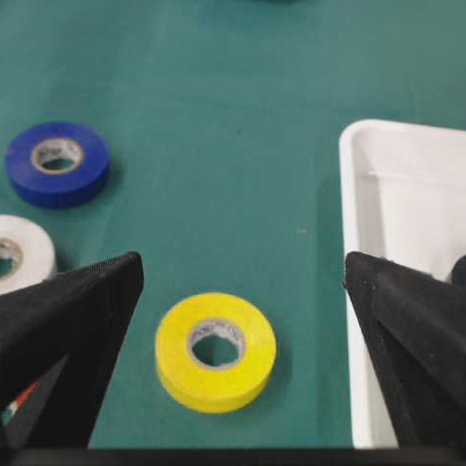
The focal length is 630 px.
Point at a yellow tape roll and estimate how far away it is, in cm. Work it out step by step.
Pixel: (207, 388)
Edge pixels: (155, 352), (276, 352)
Span in the image = 276 - 155 = 121 px
Physical span ≈ 7.2 cm
Distance from the camera = focal length * physical span / span in the image = 630 * 7.2 / 121 = 37.5 cm
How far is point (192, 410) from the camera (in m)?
0.370
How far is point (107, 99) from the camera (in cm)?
52.8
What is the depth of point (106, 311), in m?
0.129
